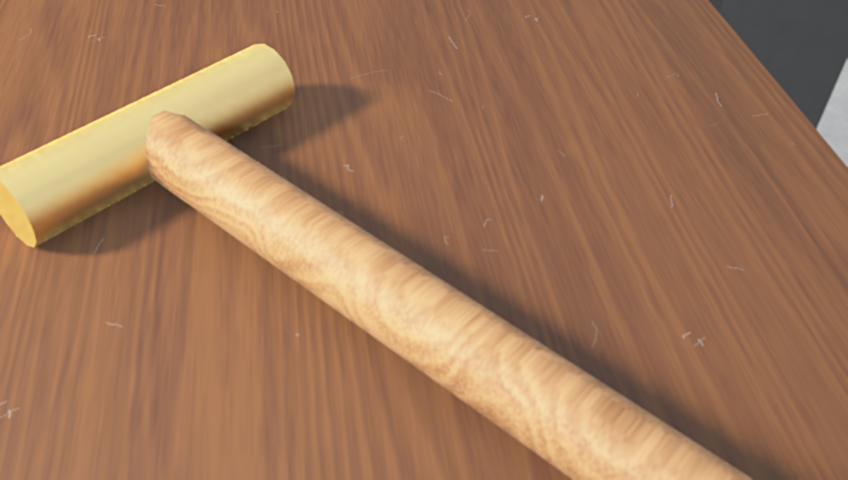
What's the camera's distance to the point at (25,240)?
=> around 10.8 inches
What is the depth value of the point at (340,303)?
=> around 9.5 inches
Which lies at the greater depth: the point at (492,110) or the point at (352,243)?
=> the point at (492,110)
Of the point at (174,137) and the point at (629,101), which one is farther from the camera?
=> the point at (629,101)
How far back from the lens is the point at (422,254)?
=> around 11.0 inches
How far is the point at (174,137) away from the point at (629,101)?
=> around 7.3 inches
